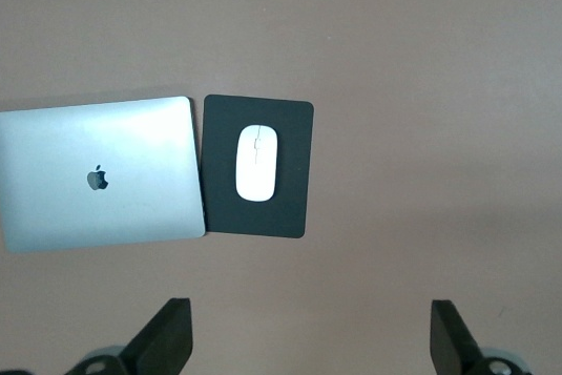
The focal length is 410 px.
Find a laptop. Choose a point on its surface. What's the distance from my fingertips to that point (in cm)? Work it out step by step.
Where the fingertips would meet: at (310, 321), depth: about 16.4 cm
Laptop: at (91, 175), depth: about 59.9 cm
Ahead = object depth - fingertip depth = 59.9 - 16.4 = 43.5 cm
Right of the fingertips: about -35.2 cm
Down from the fingertips: about -4.9 cm
Distance = sqrt(ahead^2 + right^2 + down^2) = sqrt(43.5^2 + (-35.2)^2 + (-4.9)^2) = 56.2 cm
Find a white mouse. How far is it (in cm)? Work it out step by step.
Location: (256, 144)
Edge pixels: (256, 125), (256, 201)
Size in the image = 201 - 125 = 76 px
True size: about 11.3 cm
Distance from the camera = focal length * true size / size in the image = 410 * 11.3 / 76 = 61.0 cm
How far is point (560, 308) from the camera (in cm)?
64.9
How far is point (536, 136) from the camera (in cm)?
62.3
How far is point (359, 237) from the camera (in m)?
0.630
